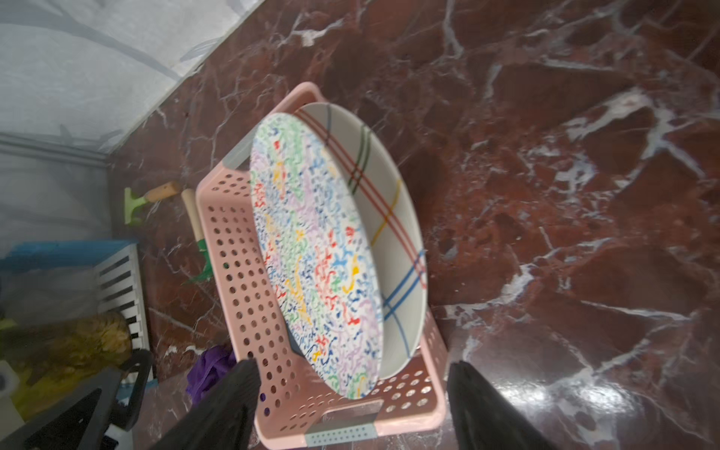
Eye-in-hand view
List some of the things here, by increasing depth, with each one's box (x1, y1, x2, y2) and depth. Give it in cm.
colorful speckled plate: [250, 113, 383, 399], 22.9 cm
pink plastic basket: [196, 83, 447, 449], 27.8 cm
green tool with wooden handle: [181, 189, 213, 284], 43.8 cm
green tool with wooden handle: [124, 181, 181, 225], 52.1 cm
white plastic basket: [94, 244, 150, 384], 58.2 cm

